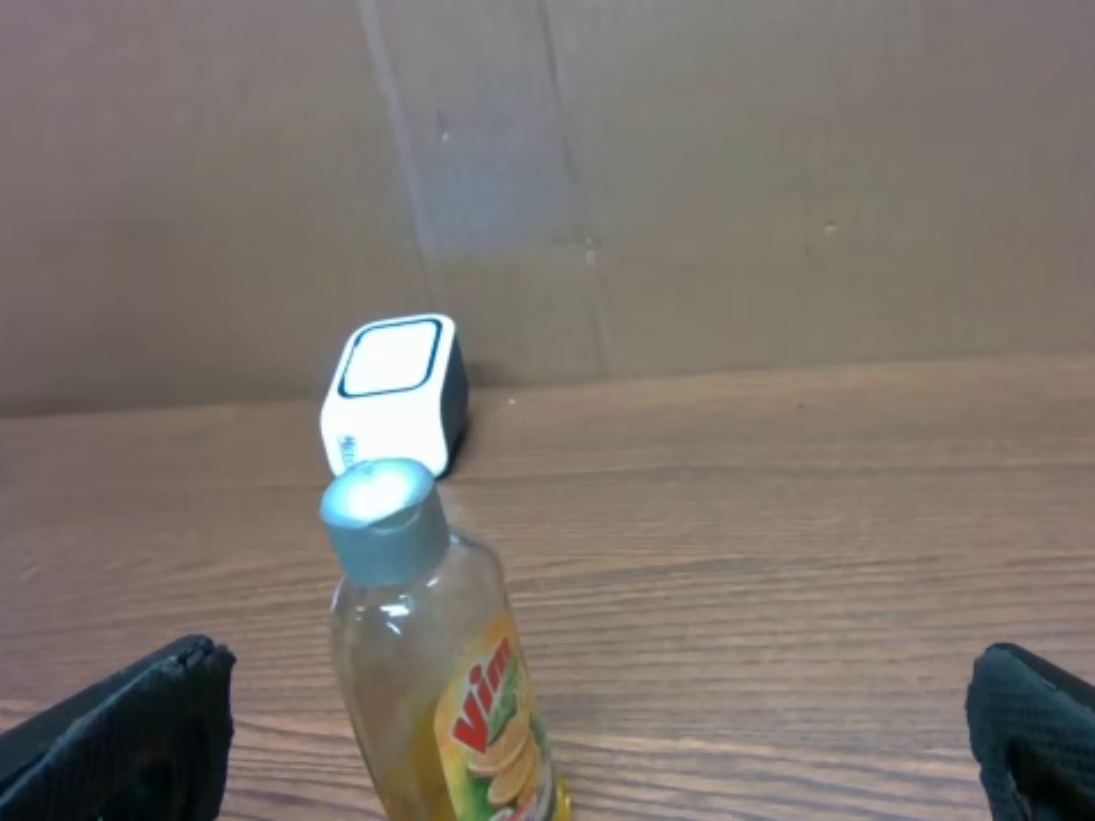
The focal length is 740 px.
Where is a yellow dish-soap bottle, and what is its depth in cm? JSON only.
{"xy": [427, 648], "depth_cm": 21.2}
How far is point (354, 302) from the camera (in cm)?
68.3
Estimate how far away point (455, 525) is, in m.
0.480
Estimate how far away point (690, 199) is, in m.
0.578
